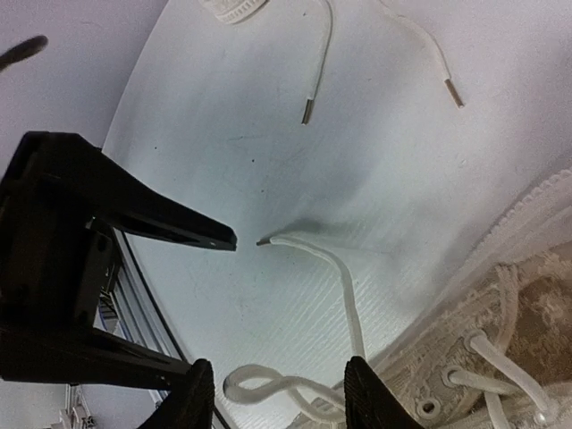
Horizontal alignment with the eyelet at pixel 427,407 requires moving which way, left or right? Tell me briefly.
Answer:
To center on the eyelet at pixel 427,407, the arm must translate right.
